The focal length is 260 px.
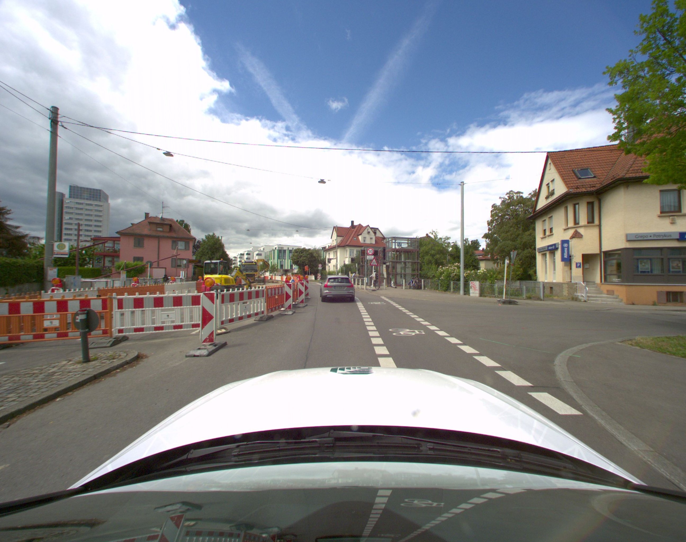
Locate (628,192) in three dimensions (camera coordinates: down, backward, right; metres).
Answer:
(-4.61, -15.62, 17.09)

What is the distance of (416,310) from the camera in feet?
35.8

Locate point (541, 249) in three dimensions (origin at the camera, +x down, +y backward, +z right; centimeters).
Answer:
(-184, -2358, 1776)

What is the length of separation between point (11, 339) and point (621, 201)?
26932mm

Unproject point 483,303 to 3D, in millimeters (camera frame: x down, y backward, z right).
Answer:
(1856, -14245, 7510)

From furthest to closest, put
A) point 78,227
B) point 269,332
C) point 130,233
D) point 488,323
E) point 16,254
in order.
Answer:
point 130,233
point 78,227
point 16,254
point 488,323
point 269,332

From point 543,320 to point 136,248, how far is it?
48.7m

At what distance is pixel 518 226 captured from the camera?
4170 centimetres

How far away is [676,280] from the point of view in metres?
14.9

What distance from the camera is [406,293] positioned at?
61.5ft

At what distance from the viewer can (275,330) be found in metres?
6.88

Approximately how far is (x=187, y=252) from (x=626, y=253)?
166ft

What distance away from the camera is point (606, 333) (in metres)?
6.82

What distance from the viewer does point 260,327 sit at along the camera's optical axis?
7551mm

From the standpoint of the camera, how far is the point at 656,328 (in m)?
7.69

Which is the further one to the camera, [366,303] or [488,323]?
[366,303]

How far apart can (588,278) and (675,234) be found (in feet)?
17.4

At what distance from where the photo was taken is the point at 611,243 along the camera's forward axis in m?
16.8

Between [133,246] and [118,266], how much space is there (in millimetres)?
5491

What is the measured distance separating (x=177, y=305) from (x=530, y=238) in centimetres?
4519

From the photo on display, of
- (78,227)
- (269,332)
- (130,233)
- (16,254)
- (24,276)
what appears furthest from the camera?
(130,233)

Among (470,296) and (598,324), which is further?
(470,296)

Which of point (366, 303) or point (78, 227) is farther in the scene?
point (78, 227)
